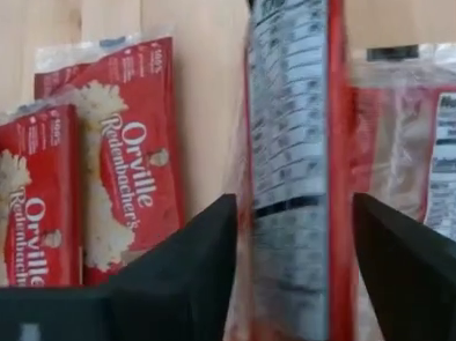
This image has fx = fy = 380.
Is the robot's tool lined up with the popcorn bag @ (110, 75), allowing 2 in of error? No
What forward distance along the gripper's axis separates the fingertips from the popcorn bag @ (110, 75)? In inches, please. 5.8 in
